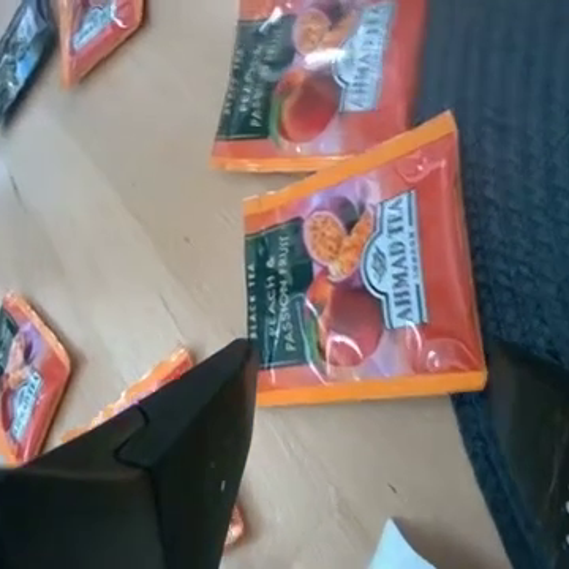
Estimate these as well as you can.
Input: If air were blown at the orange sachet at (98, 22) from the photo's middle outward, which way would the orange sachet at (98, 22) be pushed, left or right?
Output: Left.
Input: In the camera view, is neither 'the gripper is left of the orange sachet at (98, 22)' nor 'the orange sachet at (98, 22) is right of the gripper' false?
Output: No.
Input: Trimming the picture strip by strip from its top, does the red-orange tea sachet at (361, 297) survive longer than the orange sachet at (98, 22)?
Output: Yes.
